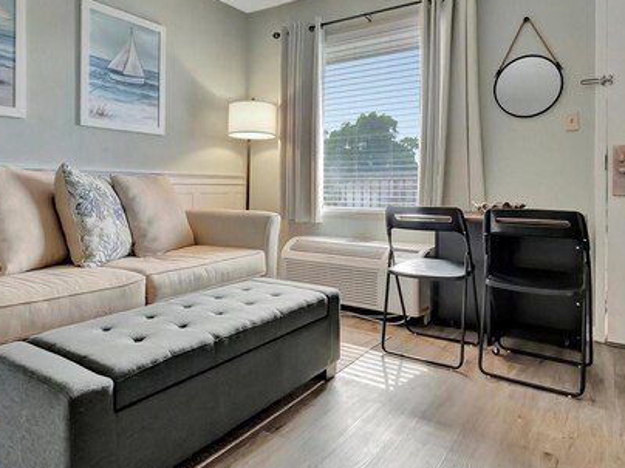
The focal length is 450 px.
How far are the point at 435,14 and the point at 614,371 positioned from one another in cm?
227

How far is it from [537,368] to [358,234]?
1538mm

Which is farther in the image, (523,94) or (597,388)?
(523,94)

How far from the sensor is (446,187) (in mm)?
2939

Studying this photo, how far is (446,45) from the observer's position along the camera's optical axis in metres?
2.82

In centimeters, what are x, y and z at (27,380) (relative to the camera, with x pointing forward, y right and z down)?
(112, -70, 35)

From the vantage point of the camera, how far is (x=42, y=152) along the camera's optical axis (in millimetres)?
2503

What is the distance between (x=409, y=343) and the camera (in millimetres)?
2554

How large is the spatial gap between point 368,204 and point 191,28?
195 centimetres

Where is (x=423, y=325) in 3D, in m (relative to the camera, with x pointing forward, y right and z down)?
(2.90, 0.69, 0.55)

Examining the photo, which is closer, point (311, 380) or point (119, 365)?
point (119, 365)

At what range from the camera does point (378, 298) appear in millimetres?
2911

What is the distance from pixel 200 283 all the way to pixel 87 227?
620 millimetres

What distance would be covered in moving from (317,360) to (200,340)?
68 centimetres

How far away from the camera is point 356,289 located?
2976 millimetres

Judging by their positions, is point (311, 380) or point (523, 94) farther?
point (523, 94)

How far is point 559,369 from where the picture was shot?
2.24 m

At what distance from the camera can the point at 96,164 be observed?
280cm

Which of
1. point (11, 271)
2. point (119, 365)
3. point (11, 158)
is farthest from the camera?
point (11, 158)

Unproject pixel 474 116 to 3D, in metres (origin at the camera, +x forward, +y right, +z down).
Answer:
(2.77, 1.02, -0.75)

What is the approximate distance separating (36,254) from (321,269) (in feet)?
5.63

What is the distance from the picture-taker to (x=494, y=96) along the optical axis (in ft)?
9.07

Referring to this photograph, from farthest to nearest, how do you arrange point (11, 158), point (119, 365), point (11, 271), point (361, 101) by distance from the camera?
point (361, 101) → point (11, 158) → point (11, 271) → point (119, 365)
